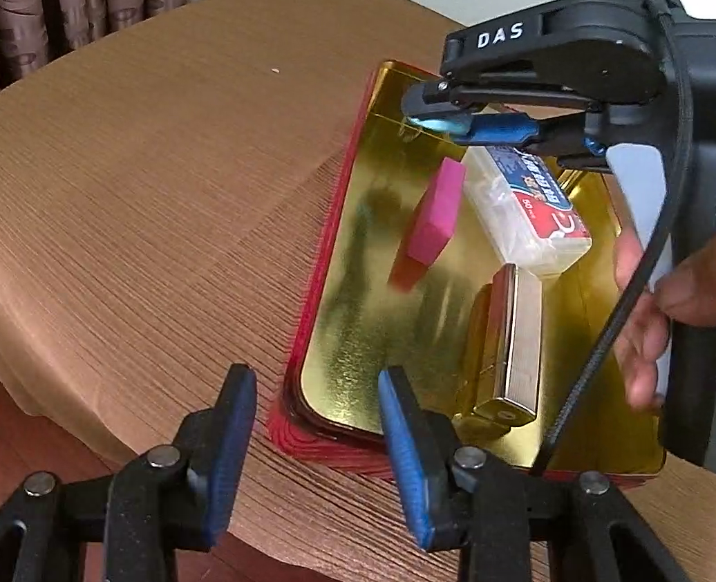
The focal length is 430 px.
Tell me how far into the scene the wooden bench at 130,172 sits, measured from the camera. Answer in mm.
219 mm
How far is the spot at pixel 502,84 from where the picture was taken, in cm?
12.8 cm
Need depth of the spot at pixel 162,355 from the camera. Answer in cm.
17.4 cm
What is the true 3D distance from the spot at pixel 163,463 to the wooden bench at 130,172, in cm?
20.4 cm
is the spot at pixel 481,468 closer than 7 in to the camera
Yes
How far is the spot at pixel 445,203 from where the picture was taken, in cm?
20.4 cm
